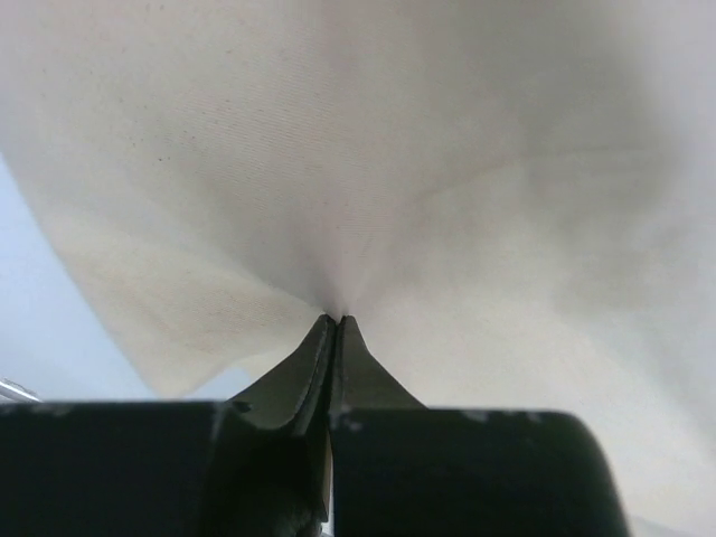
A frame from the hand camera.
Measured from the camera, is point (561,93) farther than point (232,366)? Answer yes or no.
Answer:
No
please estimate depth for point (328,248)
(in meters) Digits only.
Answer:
0.164
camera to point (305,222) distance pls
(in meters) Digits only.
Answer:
0.157
